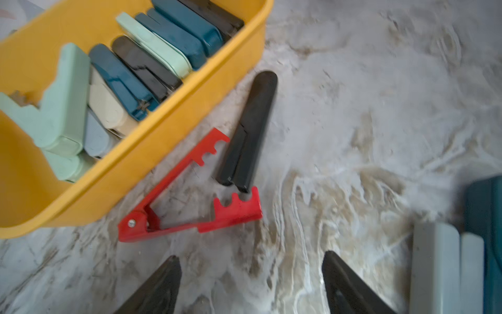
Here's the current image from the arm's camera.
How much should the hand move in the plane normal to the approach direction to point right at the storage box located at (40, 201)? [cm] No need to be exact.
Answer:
left: 22; down: 3
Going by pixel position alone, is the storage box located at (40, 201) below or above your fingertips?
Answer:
above
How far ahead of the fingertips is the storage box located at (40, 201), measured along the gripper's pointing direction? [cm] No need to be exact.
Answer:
9
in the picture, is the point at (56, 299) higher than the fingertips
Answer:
no
